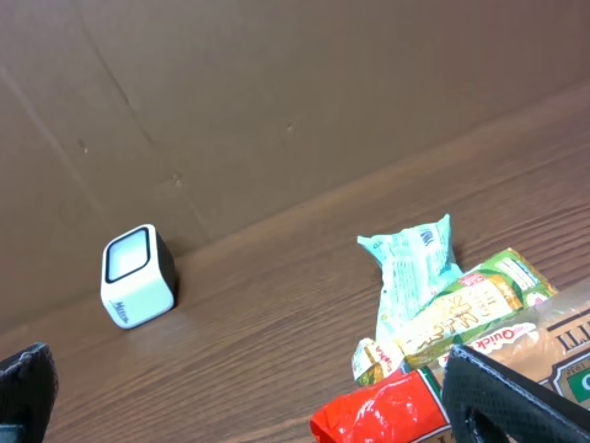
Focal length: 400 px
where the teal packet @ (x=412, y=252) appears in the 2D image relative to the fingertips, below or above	above
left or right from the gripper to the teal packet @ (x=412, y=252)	right
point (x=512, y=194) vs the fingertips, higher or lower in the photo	higher
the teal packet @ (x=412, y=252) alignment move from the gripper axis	right: 5.6 in / down: 3.9 in
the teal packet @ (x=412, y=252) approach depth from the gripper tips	9.2 in
